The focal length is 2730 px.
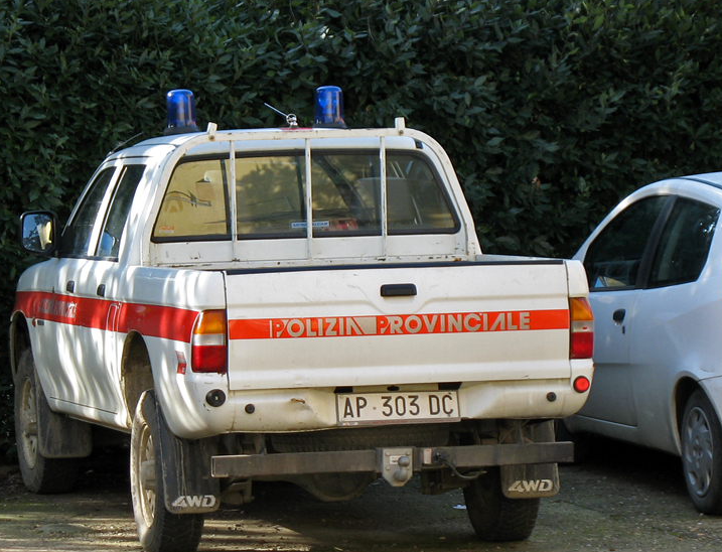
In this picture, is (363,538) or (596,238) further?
(596,238)

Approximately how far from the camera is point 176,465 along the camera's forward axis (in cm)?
1179

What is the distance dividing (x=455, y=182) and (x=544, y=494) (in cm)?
277

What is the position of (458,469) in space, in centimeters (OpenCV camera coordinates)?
(43, 86, 1210)

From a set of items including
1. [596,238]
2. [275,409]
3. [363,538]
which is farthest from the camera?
[596,238]

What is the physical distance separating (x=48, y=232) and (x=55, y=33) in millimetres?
2241

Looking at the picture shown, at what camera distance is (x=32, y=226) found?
15.8 metres

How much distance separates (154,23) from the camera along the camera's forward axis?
58.8ft

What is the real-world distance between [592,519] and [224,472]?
3.67 metres

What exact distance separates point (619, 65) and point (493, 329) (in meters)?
8.84

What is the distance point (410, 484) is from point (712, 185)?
334cm

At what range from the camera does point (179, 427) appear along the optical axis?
11.5 meters

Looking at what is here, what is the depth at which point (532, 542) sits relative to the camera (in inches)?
530

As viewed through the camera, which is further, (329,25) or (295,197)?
(329,25)

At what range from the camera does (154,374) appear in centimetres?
1193

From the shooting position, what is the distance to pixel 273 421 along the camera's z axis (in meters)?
11.3

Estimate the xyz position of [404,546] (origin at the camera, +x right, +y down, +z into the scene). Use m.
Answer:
(0.21, 1.32, 13.36)

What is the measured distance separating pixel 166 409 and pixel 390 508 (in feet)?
13.5

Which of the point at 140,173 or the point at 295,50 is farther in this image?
the point at 295,50

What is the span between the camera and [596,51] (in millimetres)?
19962

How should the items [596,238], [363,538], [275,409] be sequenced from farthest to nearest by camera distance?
[596,238], [363,538], [275,409]

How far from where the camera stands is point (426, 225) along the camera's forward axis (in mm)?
14705

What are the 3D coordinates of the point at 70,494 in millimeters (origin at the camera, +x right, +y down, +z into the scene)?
(-1806, 1358, 17058)
